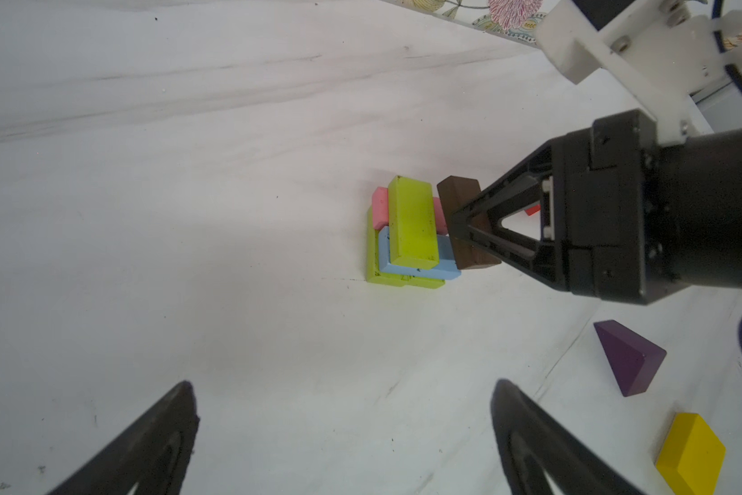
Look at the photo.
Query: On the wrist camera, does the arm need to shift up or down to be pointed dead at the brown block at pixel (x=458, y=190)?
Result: up
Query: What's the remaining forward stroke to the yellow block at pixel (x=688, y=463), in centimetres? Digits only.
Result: 6.6
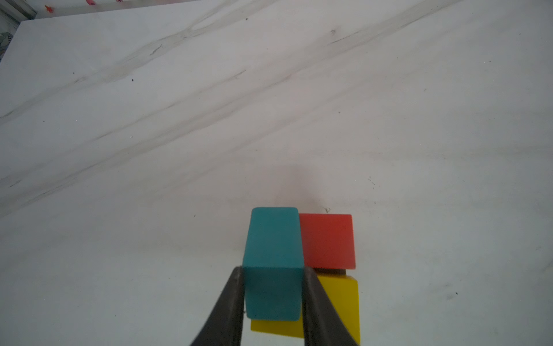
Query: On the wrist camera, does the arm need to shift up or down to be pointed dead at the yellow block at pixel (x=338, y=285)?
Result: down
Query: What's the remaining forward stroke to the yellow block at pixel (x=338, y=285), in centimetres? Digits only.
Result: 1.0
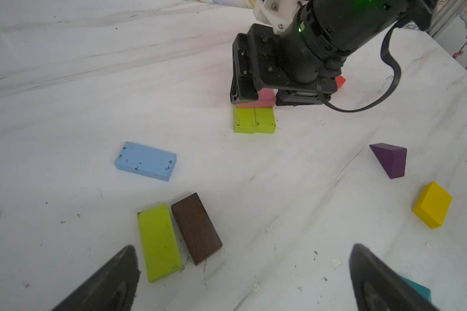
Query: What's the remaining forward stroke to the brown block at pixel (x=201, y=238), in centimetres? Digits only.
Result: 8.8
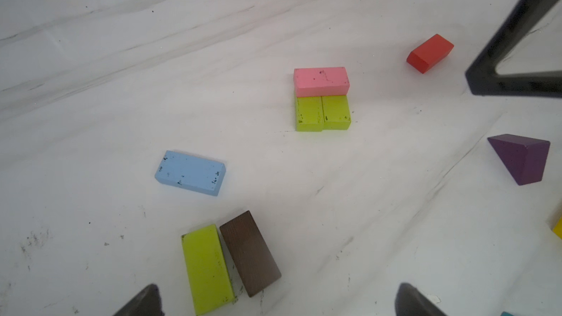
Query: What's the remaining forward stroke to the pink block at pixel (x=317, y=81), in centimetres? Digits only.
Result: 21.6
